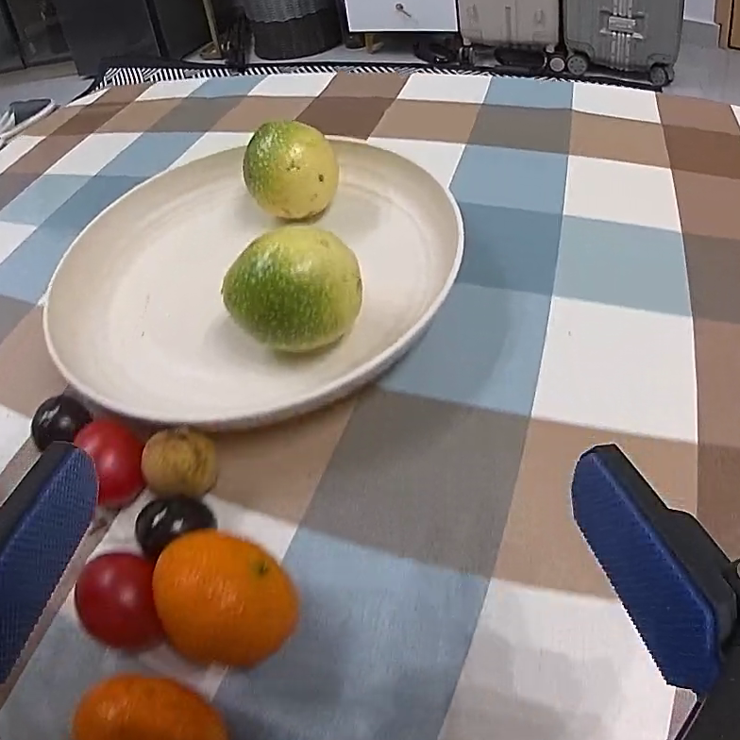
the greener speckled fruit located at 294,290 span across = 0.048 m
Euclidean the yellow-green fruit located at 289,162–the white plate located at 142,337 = 0.109 m
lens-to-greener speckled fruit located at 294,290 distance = 0.204 m
